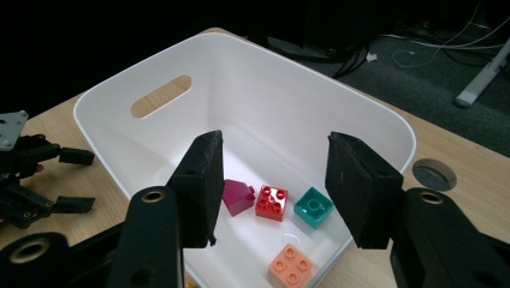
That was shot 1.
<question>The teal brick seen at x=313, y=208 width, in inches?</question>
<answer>1.3</answer>
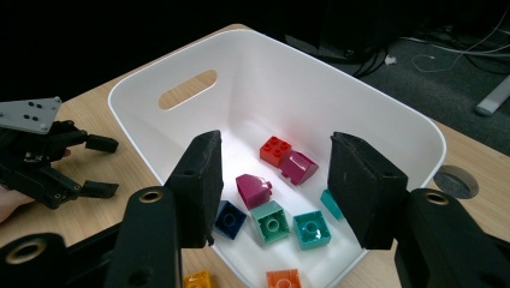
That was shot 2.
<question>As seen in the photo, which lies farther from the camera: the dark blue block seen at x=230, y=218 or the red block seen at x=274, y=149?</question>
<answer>red block</answer>
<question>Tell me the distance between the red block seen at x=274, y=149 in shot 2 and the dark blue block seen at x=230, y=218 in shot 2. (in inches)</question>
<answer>4.2</answer>
